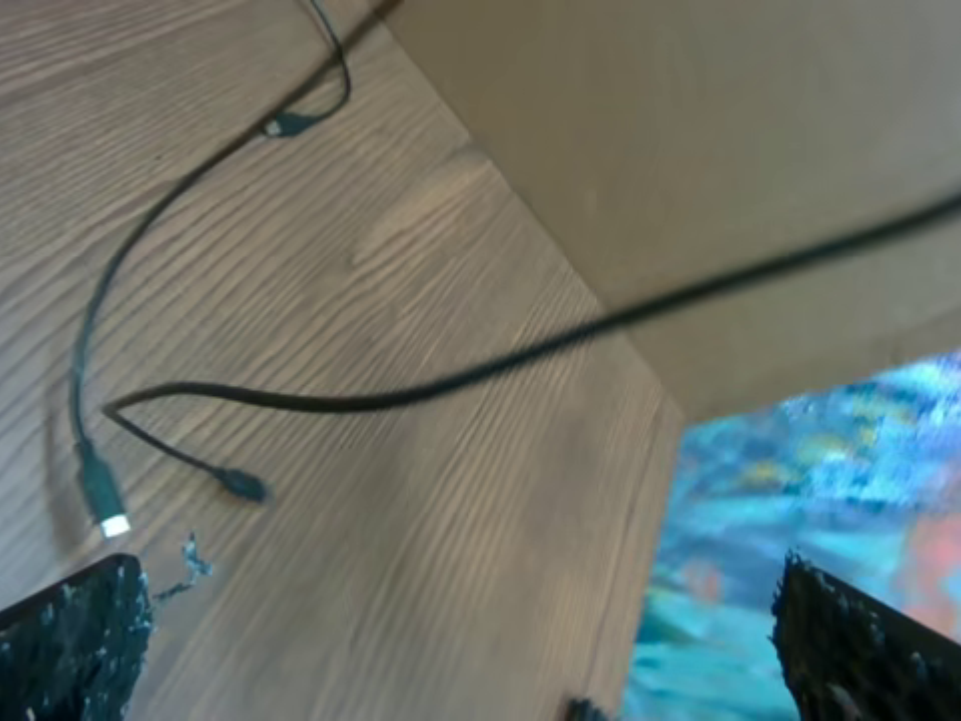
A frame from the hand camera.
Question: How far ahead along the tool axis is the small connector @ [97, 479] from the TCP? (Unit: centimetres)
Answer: Approx. 20.9 cm.

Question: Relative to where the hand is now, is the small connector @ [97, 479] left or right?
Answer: Left.

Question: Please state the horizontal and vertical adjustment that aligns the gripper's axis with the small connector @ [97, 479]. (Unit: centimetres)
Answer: Left 19.8 cm, down 13.5 cm.

